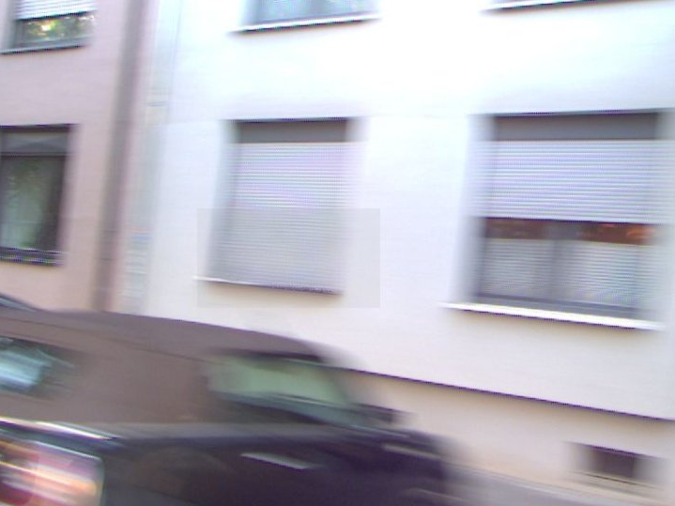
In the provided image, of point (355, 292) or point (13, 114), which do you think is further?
point (13, 114)

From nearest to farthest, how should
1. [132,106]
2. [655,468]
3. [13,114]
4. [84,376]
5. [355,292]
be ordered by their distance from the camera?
1. [84,376]
2. [655,468]
3. [355,292]
4. [132,106]
5. [13,114]

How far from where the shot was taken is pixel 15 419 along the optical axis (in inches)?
150

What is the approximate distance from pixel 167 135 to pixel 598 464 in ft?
23.3

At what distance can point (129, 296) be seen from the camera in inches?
505

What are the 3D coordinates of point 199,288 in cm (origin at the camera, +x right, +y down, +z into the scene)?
(-168, 45, 1199)

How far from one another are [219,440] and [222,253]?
788 centimetres

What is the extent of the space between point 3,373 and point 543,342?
5.72 meters

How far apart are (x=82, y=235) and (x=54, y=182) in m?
1.30

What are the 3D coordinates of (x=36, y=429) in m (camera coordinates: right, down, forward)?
(-1.15, 0.67, 3.76)

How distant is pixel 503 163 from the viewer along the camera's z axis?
9.47m

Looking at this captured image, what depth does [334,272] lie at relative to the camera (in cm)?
1093

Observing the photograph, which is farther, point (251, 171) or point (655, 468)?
point (251, 171)

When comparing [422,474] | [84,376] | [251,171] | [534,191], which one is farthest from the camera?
[251,171]

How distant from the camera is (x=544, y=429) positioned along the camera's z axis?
8.77 metres

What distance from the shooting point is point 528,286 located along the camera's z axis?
9.21 meters

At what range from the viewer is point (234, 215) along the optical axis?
11912mm

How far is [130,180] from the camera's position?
13084 millimetres

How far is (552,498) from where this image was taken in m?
8.13

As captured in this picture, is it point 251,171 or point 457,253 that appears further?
point 251,171

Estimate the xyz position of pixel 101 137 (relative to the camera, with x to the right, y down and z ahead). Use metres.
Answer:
(-3.15, -1.48, 13.60)

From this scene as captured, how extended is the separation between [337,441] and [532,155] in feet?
16.8

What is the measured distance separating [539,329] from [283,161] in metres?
4.08
